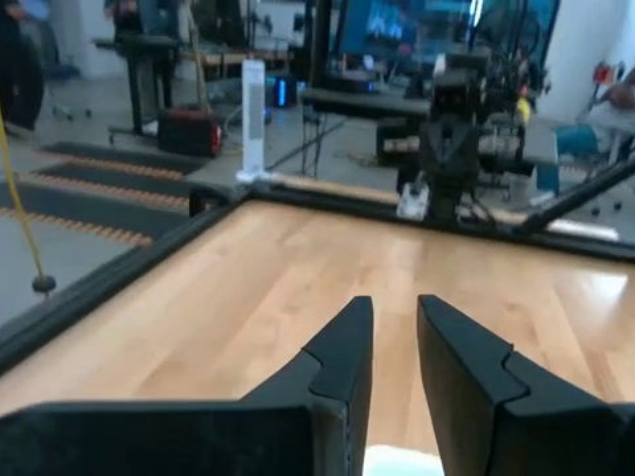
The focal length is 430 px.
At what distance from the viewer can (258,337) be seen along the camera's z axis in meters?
0.467

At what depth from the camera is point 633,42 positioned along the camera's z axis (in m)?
3.613

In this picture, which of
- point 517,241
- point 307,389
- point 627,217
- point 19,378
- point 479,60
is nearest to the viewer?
point 307,389

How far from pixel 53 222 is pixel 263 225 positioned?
237.2 cm

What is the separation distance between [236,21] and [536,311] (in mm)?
4186

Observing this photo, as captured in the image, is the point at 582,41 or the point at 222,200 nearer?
the point at 222,200

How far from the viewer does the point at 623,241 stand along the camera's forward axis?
2.428ft

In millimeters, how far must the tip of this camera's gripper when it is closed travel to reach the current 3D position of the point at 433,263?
566

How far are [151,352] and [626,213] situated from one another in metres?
3.668

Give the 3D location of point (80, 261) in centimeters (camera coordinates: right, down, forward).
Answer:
(-117.7, 11.6, 226.3)

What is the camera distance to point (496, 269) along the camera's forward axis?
2.116ft

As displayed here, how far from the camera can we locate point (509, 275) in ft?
2.063

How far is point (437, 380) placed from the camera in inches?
3.44

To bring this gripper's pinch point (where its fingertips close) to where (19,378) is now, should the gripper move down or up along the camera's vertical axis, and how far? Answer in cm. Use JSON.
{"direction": "down", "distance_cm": 10.4}

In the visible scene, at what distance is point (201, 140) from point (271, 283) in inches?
143.53

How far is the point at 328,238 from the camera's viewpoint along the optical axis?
71.0cm

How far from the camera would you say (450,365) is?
78mm

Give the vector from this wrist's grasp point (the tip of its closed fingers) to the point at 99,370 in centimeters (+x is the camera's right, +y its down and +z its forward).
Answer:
(-22.0, 10.2, 30.6)

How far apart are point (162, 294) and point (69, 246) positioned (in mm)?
2172

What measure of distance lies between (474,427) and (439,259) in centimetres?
61.8

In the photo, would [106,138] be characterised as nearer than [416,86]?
No

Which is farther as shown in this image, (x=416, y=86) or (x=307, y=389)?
(x=416, y=86)

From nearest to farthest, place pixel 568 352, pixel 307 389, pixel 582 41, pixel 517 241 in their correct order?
1. pixel 307 389
2. pixel 568 352
3. pixel 517 241
4. pixel 582 41

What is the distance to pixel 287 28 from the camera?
4180 millimetres

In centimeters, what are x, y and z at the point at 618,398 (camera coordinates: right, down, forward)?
(30.6, 16.4, 40.1)

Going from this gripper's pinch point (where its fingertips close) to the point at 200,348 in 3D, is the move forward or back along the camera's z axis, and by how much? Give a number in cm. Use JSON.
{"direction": "forward", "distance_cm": 34.0}

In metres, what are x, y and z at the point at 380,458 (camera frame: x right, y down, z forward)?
(0.043, 0.150, 0.286)
